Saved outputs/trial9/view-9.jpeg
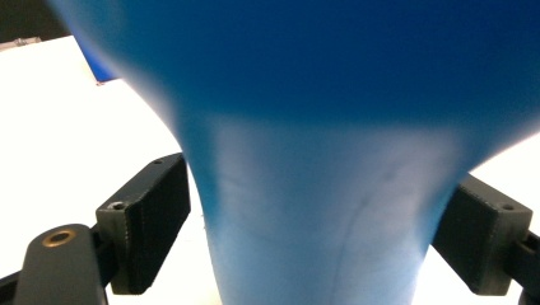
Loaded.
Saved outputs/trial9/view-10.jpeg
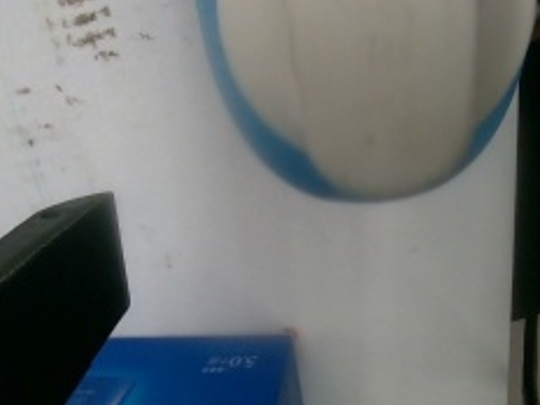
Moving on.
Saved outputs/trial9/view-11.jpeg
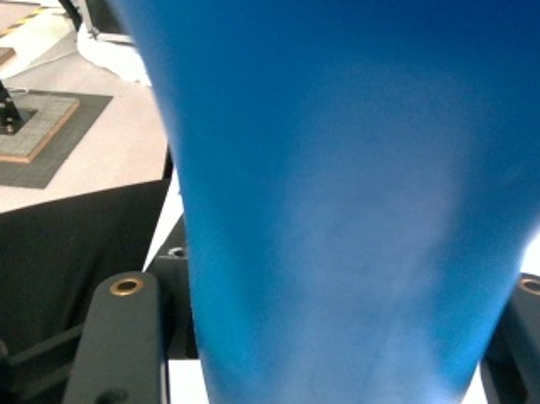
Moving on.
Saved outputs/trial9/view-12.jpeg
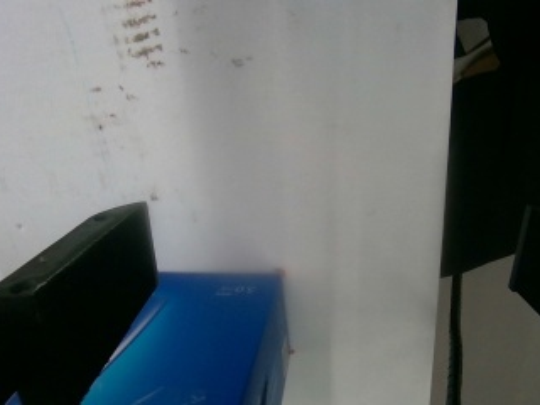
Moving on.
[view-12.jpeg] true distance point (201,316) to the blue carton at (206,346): 3.7 centimetres.
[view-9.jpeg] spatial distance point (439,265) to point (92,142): 27.0 centimetres.
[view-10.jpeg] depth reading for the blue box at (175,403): 29.9 centimetres.
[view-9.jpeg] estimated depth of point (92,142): 24.1 centimetres.
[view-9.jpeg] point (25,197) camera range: 19.8 centimetres.
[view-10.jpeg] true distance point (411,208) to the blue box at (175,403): 17.9 centimetres.
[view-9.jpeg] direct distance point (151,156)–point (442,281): 20.9 centimetres.
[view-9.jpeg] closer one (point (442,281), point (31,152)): Point (442,281).
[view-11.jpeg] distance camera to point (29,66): 178.0 centimetres.
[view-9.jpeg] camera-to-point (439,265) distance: 14.1 centimetres.
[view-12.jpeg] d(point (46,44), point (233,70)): 15.9 centimetres.
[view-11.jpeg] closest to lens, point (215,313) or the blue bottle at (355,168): The blue bottle at (355,168).
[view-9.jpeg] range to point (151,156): 22.1 centimetres.
